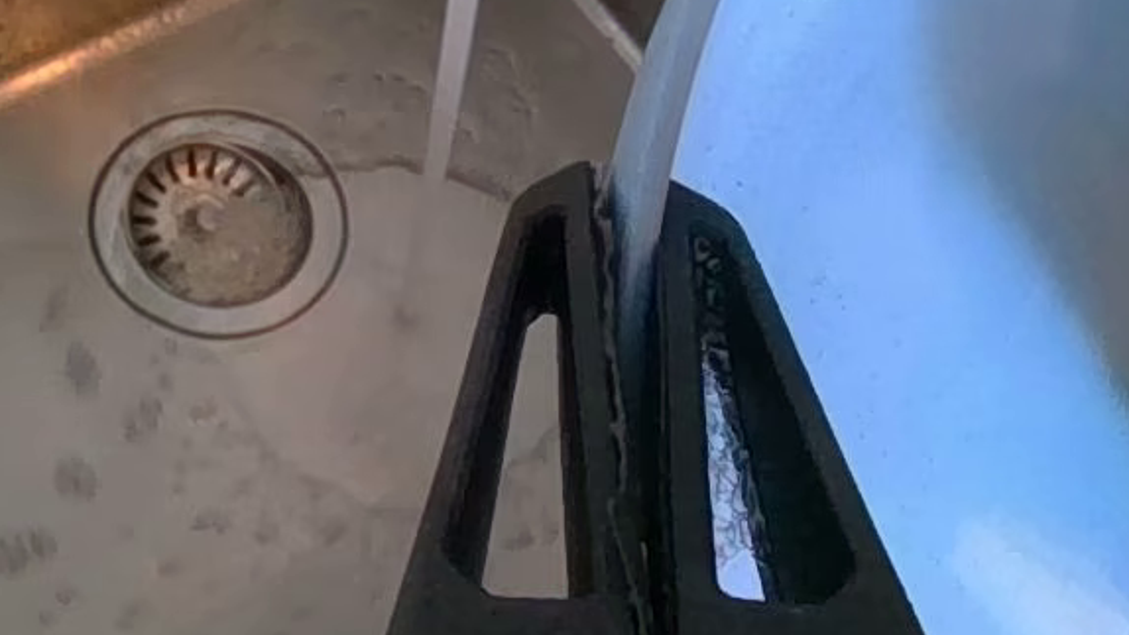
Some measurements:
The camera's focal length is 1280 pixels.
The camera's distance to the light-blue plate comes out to 7.5 in.
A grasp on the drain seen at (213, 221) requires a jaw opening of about 4.3 in.
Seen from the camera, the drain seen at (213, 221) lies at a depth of 22.0 in.
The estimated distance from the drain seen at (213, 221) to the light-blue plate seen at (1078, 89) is 16.6 in.
